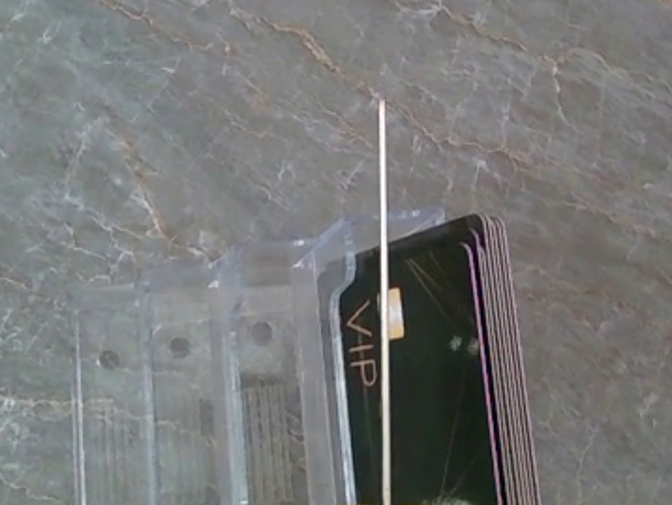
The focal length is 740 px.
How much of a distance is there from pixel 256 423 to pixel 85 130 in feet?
0.385

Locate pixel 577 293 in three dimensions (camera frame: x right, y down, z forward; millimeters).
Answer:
(91, 16, 271)

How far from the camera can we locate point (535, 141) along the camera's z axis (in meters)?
0.282

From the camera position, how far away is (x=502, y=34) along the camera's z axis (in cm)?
29.0

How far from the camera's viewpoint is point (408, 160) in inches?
10.80

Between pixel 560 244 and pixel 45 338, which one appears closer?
pixel 45 338

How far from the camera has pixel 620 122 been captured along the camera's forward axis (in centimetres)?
28.8

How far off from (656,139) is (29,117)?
0.775 feet

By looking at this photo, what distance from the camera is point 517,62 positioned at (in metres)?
0.288

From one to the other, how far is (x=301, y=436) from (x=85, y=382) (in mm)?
73

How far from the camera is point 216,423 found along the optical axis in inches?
9.71

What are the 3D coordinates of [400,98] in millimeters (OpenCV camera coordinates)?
(25, -58, 279)

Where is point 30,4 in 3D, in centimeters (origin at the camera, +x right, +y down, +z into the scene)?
(-10.8, -8.8, 27.1)

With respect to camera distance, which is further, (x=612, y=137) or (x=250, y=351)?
(x=612, y=137)

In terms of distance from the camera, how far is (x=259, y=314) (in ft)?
0.838

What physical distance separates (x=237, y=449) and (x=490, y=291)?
131 mm

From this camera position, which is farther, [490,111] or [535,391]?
[490,111]

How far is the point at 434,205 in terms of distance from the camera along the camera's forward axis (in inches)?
10.70

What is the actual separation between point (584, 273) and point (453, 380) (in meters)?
0.144

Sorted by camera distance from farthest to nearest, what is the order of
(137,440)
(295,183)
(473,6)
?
(473,6) > (295,183) > (137,440)

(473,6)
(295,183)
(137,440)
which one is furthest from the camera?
(473,6)

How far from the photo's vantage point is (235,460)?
245mm

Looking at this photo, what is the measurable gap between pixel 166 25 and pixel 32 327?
4.60 inches
